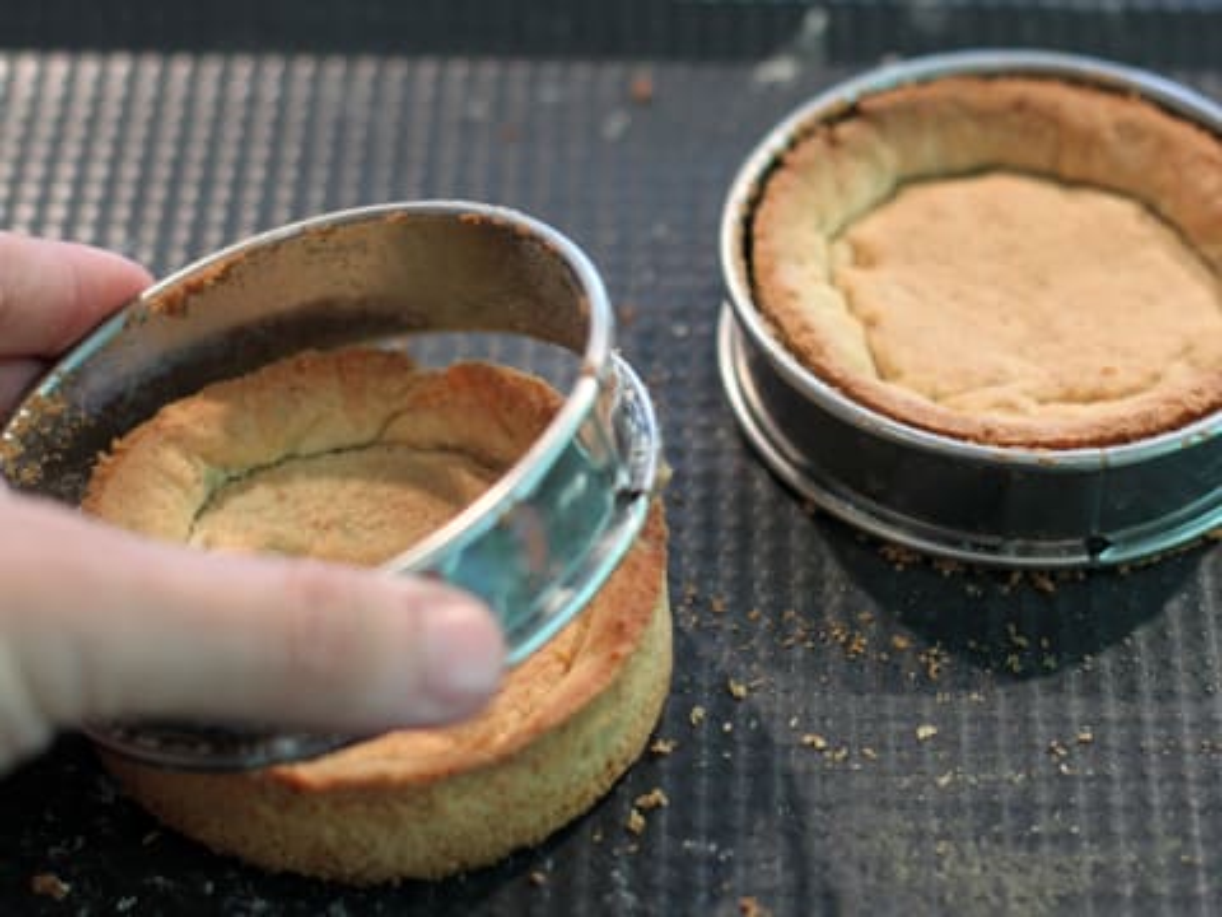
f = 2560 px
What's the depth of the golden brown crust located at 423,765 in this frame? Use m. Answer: 0.335
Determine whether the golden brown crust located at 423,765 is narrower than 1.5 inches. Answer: no
